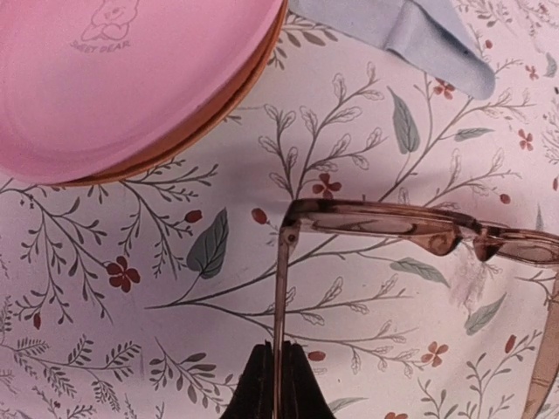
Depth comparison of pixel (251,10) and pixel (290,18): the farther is pixel (290,18).
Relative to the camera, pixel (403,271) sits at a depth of 5.1 inches.
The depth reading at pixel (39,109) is 4.7 inches.
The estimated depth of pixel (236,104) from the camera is 4.3 inches.
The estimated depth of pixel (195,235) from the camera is 5.3 inches.
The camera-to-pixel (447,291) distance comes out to 5.0 inches.
